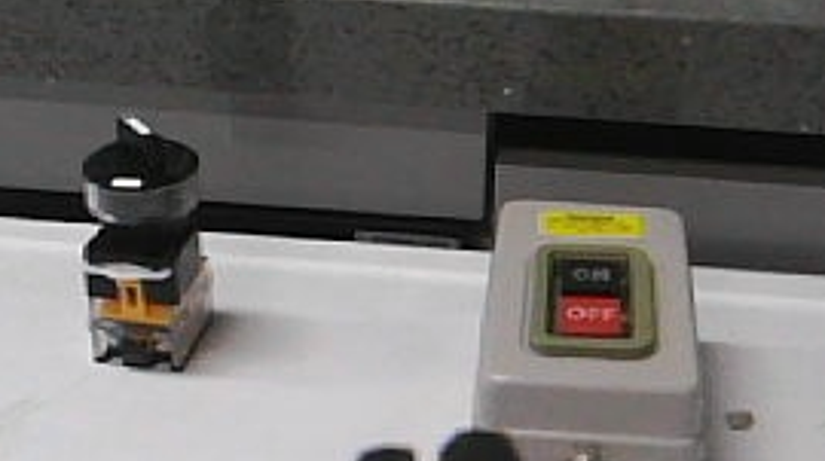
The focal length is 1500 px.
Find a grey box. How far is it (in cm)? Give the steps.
Location: (585, 367)
Edges: (479, 364), (707, 381)
Span in the image = sqrt((707 - 479)^2 + (381 - 364)^2) = 229 px
Actual span: about 5.8 cm
Distance = focal length * actual span / span in the image = 1500 * 5.8 / 229 = 38.0 cm
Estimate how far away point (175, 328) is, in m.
0.46
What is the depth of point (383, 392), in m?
0.46
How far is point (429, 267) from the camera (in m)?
0.53
